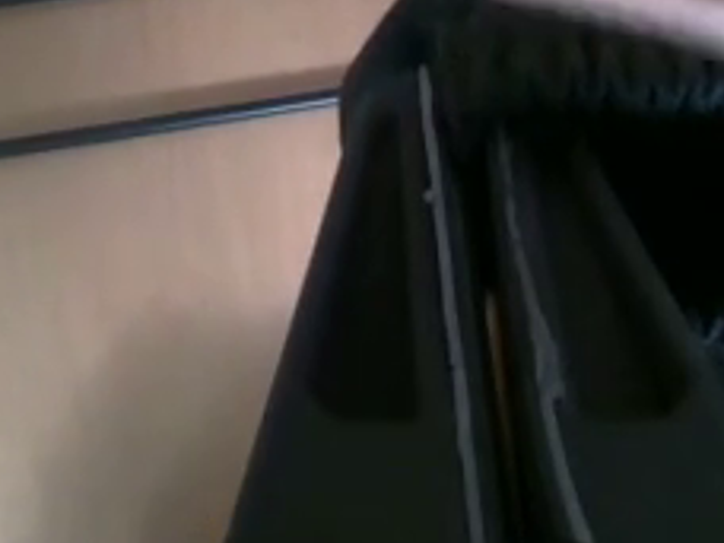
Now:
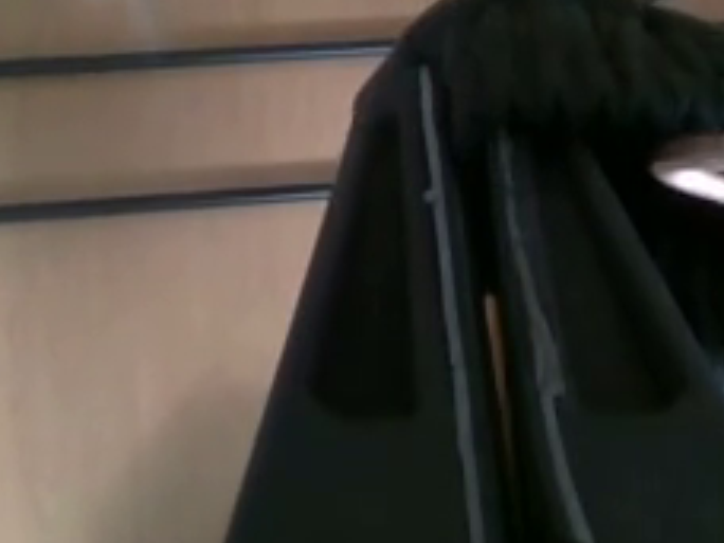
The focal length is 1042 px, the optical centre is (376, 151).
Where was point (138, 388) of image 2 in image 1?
[76, 328]
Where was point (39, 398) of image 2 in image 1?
out of view
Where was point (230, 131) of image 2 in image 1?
[147, 57]
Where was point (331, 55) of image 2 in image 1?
out of view
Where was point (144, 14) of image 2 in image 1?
out of view
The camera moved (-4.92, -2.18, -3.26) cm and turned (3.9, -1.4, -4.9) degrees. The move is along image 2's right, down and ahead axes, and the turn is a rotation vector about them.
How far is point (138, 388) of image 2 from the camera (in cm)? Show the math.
In image 1: (76, 328)
Lens distortion: small
With the camera's turn undone = (76, 328) rotated by (-3.9, 1.4, 4.9) degrees = (83, 375)
Shift in x = 83 − 138 = -55 px
Pixels from centre = 83 − 376 = -293 px
Depth = (focal length × move right − pixels from centre × move ahead) ÷ shift = (1042 × (-4.92) − (-293) × (-3.26)) ÷ (-55) = (-5126.64 − 955.18) ÷ (-55) = -6081.82 ÷ (-55) = 110.6 cm
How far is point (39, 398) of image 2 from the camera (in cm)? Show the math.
In image 1: out of view, so can't triangulate
Depth by eye ≈ 108.1 cm
